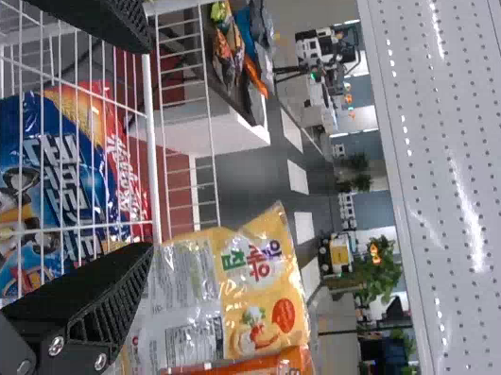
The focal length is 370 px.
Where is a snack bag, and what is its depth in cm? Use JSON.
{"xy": [226, 298], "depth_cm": 44.2}
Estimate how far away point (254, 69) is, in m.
1.752
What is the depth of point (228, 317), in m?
0.438
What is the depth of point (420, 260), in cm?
47.0
